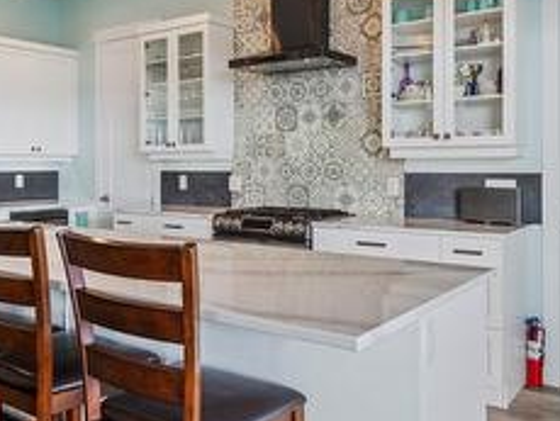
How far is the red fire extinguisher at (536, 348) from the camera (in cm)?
339.6
